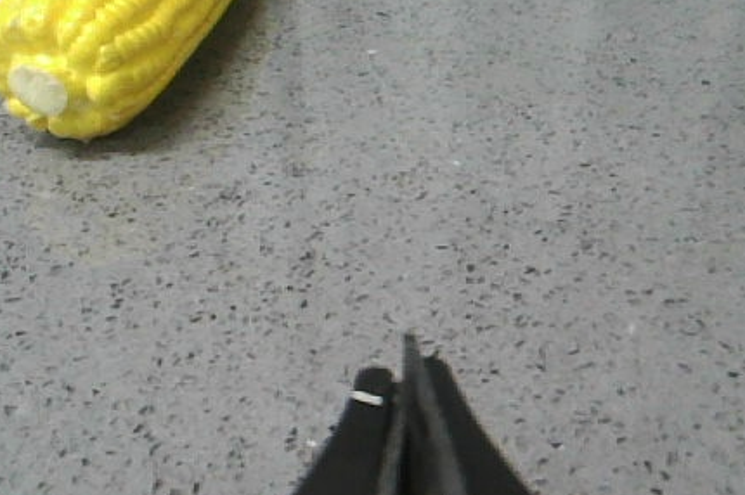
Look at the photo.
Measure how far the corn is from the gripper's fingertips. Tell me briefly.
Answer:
Looks like 16.5 centimetres.
